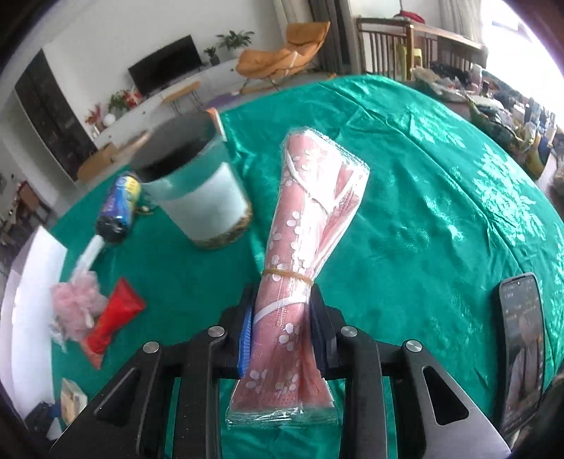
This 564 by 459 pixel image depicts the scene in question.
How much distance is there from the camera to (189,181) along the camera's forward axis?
6.16 inches

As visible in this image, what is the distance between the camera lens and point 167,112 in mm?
2111

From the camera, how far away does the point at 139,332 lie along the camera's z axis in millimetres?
186

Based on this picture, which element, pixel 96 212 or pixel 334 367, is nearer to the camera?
pixel 334 367

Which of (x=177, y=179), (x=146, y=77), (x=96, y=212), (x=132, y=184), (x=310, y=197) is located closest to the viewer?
(x=310, y=197)

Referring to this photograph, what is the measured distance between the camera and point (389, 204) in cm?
20.7

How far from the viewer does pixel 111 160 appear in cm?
204.1

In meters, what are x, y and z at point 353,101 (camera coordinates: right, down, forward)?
(0.145, -0.260, 0.354)

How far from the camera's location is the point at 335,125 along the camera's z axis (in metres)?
0.312

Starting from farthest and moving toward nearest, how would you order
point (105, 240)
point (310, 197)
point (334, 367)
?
point (105, 240)
point (310, 197)
point (334, 367)

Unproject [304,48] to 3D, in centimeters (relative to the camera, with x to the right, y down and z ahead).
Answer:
(21.8, -159.6, 136.0)

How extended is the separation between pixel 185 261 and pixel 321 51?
8.640 feet

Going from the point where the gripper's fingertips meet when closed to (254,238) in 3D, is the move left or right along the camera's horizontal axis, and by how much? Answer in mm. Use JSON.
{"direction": "left", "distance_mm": 26}

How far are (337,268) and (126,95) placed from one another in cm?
311.1

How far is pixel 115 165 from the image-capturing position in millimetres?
1950

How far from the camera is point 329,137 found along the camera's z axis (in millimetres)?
296

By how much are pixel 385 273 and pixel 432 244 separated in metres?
0.060

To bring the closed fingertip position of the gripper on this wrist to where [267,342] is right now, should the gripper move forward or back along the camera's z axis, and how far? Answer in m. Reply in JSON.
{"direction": "back", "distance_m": 0.046}

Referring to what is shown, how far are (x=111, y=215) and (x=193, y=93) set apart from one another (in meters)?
2.525

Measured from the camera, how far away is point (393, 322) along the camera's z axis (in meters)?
0.145

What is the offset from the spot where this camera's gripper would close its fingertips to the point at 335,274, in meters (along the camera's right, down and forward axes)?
(0.047, -0.002, 0.052)

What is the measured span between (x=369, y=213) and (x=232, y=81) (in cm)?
268.2

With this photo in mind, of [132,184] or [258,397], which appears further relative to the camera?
[132,184]

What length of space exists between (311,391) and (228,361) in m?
0.041

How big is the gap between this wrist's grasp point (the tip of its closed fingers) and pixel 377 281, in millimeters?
90

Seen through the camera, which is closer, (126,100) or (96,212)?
(96,212)

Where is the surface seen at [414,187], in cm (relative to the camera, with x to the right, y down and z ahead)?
(15.5, -5.3, 21.0)
